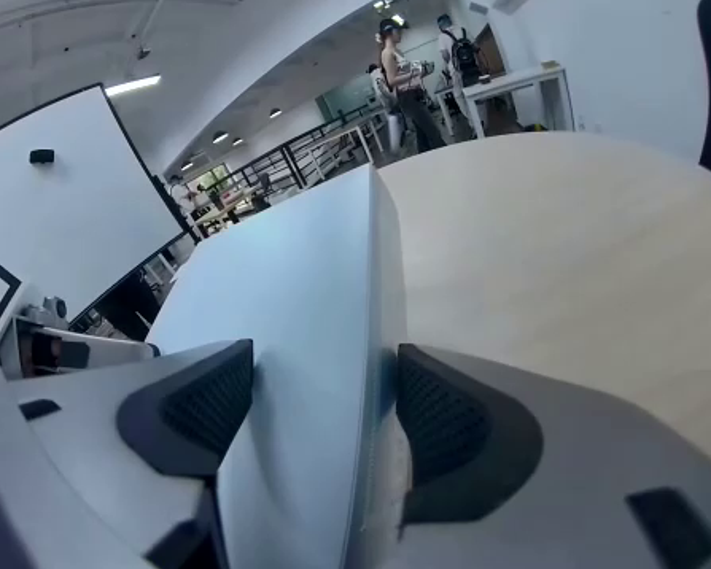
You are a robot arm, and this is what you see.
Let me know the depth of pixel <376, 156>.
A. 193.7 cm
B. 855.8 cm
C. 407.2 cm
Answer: C
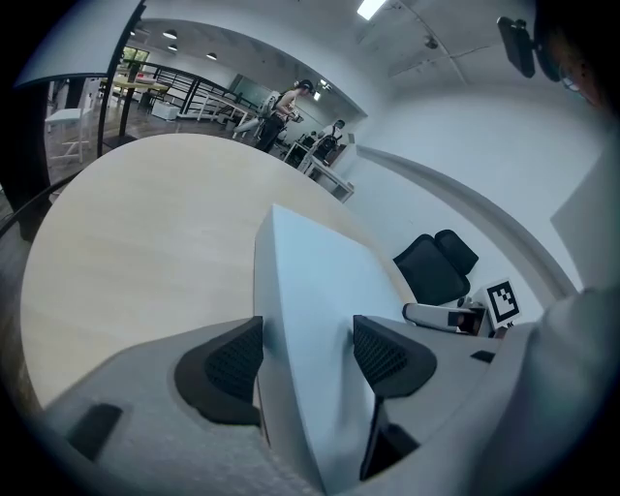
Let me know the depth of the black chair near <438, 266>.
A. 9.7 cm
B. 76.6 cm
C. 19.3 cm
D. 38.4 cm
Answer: B
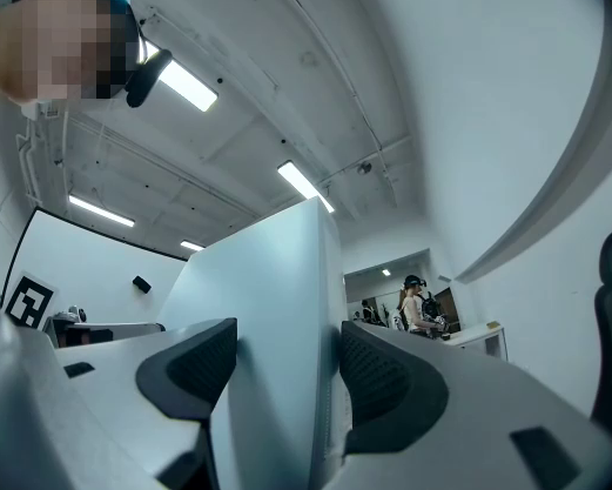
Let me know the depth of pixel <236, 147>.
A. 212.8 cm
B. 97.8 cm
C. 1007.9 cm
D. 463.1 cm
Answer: A
